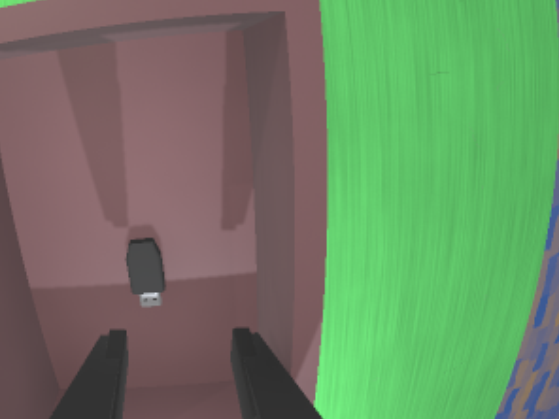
**The spot at (440,221) or the bin at (101,174): which one is nearer the camera?**
The bin at (101,174).

**The plug at (146,270) or the spot at (431,191): which one is farther away from the camera?**
The spot at (431,191).

**Estimate depth: the spot at (172,242). [centimetres]**
About 15.8cm.

**Which object, the spot at (19,225) or the spot at (165,399), has more distance to the camera?**
The spot at (165,399).

**What depth does the camera see the spot at (491,242) at (centimetres)?**
About 19.7cm.

**Guess how far the spot at (329,59) is from the lens. [centimetres]**
About 15.1cm.

**how far apart the bin at (101,174) and the spot at (19,225)
[centimetres]**
About 3.9cm.

**Estimate the true distance between the plug at (146,270) and the spot at (431,191). [centimetres]**
About 12.0cm.

